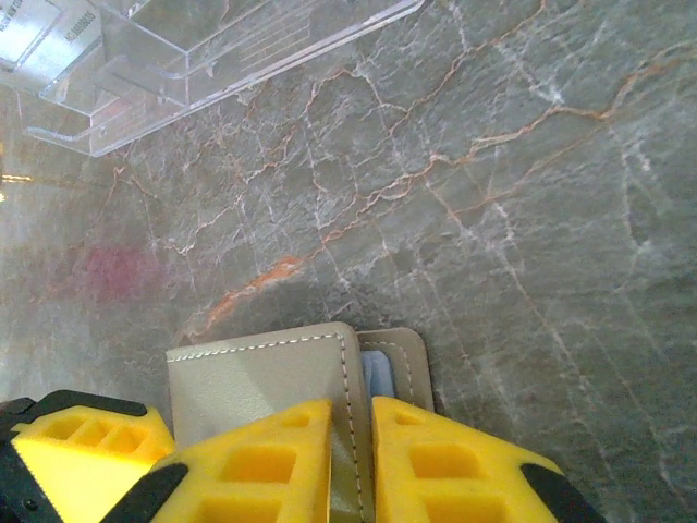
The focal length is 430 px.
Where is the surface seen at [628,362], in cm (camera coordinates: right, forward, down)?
(4.6, 7.0, 1.7)

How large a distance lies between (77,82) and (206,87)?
3.34 inches

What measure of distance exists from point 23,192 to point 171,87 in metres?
0.23

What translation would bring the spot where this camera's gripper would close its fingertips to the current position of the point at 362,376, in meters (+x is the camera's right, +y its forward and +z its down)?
(0.002, 0.001, -0.009)

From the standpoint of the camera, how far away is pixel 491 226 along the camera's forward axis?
0.09 meters

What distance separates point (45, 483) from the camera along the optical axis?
13.9 cm

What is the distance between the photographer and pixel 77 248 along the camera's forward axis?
0.24 metres

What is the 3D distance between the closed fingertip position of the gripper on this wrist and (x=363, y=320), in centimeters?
2.3

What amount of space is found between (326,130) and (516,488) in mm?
92

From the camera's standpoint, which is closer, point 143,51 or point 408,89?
point 408,89

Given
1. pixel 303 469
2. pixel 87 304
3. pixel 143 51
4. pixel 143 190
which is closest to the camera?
pixel 303 469

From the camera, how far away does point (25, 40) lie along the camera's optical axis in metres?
0.17

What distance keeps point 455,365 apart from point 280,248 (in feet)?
0.20

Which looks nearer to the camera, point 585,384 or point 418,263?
point 585,384

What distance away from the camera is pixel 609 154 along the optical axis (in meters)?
0.07

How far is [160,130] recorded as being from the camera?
0.17 m

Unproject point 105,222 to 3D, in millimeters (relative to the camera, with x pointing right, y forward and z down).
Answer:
(-125, 213, -18)

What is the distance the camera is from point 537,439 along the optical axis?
79mm

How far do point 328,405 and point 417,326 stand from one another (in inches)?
1.05

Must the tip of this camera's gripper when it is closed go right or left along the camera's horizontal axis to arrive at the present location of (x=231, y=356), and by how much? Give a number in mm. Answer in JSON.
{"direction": "left", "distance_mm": 31}

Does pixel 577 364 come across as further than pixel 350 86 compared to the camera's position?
No

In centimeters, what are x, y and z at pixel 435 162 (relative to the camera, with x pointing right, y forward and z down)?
(1.8, 9.3, -2.1)

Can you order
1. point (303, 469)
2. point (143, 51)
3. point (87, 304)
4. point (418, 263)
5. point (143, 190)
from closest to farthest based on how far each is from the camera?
point (303, 469) < point (418, 263) < point (143, 51) < point (143, 190) < point (87, 304)

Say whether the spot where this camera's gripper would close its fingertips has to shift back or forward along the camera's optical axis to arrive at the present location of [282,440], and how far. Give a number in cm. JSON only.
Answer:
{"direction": "back", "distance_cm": 2.2}

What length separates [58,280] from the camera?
0.26 meters

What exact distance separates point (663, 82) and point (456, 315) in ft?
0.18

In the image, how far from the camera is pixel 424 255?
0.10 metres
